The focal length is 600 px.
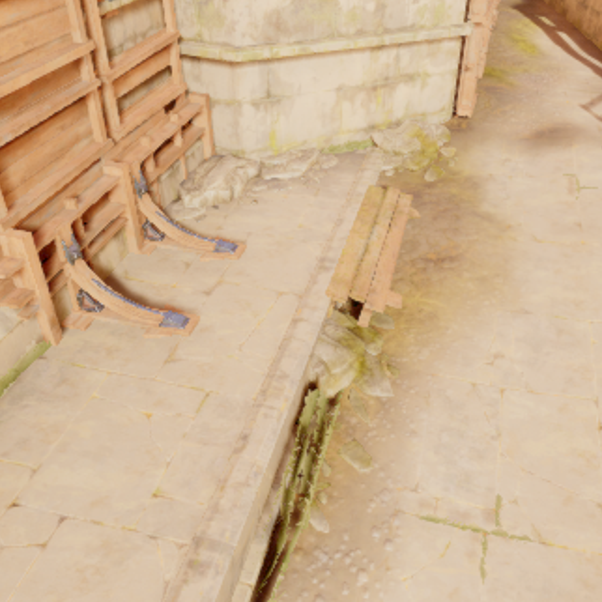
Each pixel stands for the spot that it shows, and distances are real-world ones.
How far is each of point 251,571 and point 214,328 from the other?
245 cm

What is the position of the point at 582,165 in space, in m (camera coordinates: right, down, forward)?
(4.75, -2.28, 9.36)

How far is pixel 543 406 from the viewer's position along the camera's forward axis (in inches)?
267

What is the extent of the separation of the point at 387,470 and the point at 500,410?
1.49 metres

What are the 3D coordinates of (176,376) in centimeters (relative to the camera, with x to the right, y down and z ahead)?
(-120, 71, 639)

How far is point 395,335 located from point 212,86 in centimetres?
467

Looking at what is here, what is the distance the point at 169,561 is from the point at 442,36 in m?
8.36

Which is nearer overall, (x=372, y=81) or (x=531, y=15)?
(x=372, y=81)

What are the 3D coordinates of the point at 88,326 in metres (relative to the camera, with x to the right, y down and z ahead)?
(-2.27, 0.21, 6.98)

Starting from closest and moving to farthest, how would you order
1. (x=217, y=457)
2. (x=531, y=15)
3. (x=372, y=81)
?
(x=217, y=457) < (x=372, y=81) < (x=531, y=15)

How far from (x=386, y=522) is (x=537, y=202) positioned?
552 cm

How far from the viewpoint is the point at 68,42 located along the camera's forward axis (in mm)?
6366

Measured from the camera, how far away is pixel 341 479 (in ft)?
20.8

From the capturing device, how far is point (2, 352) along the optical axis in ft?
20.4

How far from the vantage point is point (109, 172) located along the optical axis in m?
7.26

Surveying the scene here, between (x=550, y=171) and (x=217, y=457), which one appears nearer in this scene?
(x=217, y=457)

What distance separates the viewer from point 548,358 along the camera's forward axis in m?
7.14

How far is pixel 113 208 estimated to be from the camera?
292 inches

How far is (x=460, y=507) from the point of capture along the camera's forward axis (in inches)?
242

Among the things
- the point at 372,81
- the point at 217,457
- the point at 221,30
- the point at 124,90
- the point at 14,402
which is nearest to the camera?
the point at 217,457

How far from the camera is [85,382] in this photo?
6379mm

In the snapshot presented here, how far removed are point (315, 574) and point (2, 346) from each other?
3599 millimetres

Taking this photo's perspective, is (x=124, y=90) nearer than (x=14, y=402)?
No
